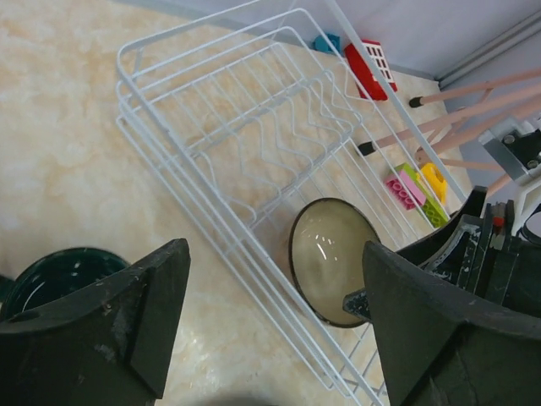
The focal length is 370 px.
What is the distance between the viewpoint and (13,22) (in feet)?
1.159

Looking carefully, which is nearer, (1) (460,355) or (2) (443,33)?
(1) (460,355)

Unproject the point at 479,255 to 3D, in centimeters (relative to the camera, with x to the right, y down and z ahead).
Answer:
(12.3, 3.1, 21.3)

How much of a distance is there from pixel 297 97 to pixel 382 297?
1.502ft

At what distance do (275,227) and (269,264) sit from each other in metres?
0.154

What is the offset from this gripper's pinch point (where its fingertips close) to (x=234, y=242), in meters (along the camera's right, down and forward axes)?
(-0.041, 0.025, 0.263)

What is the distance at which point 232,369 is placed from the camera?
0.370 metres

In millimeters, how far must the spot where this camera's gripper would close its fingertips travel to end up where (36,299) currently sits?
190

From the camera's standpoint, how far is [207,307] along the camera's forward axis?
0.375 metres

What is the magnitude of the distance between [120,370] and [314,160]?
45.3cm

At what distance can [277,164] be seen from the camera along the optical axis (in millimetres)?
477

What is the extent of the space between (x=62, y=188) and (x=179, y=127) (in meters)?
0.141

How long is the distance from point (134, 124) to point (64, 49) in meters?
0.101

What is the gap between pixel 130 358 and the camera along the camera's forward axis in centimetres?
9.2

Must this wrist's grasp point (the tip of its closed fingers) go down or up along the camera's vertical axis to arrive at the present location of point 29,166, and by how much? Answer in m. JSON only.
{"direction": "up", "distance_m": 0.052}

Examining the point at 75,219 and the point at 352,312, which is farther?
the point at 75,219

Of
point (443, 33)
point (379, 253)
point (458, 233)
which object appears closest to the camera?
point (379, 253)

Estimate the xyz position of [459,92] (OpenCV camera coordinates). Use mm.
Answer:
(358, -209, 685)

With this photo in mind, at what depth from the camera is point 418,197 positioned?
0.582m

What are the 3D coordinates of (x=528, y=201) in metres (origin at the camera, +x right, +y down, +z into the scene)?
(0.160, -0.001, 0.223)

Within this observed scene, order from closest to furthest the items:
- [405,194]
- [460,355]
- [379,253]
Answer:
[460,355] < [379,253] < [405,194]

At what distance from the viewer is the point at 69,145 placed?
34.9cm

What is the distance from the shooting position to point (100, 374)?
0.251ft

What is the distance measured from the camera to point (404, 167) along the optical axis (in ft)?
1.902

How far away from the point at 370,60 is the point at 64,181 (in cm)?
38.3

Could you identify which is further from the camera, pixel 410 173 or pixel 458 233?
pixel 410 173

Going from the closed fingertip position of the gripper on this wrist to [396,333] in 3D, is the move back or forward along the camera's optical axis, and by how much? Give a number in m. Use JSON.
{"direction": "back", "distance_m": 0.043}
